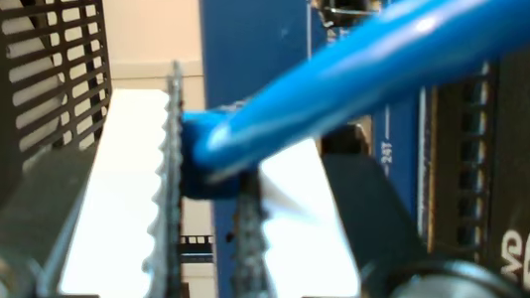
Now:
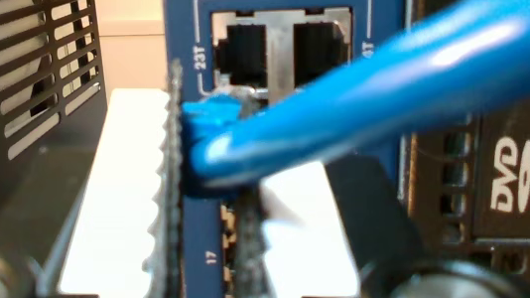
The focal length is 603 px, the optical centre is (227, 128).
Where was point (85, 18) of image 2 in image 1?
[100, 75]
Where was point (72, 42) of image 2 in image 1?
[87, 99]
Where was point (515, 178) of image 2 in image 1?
[520, 266]
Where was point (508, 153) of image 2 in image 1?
[514, 244]
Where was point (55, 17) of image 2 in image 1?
[73, 76]
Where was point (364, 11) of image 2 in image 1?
[382, 117]
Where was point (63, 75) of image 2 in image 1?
[79, 131]
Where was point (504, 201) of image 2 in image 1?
hidden
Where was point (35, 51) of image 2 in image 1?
[54, 110]
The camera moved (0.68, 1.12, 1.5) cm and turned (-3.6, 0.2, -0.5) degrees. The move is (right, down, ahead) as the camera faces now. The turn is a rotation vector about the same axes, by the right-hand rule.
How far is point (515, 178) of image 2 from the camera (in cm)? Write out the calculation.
Match in image 1: (520, 266)
Lens distortion: small
With the camera's turn undone = (520, 266) rotated by (3.6, -0.2, 0.5) degrees = (513, 229)
Disparity in y = 229 - 178 = 51 px
Pixels from centre = 229 - 128 = 101 px
Depth = (focal length * move down - pixels from centre * move ahead) / disparity = (603 * 1.12 - 101 * 1.5) / 51 = (675.36 - 151.5) / 51 = 523.86 / 51 = 10.3 cm
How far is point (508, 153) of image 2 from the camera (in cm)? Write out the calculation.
Match in image 1: (514, 244)
Lens distortion: small
With the camera's turn undone = (514, 244) rotated by (3.6, -0.2, 0.5) degrees = (508, 207)
Disparity in y = 207 - 153 = 54 px
Pixels from centre = 207 - 128 = 79 px
Depth = (focal length * move down - pixels from centre * move ahead) / disparity = (603 * 1.12 - 79 * 1.5) / 54 = (675.36 - 118.5) / 54 = 556.86 / 54 = 10.3 cm
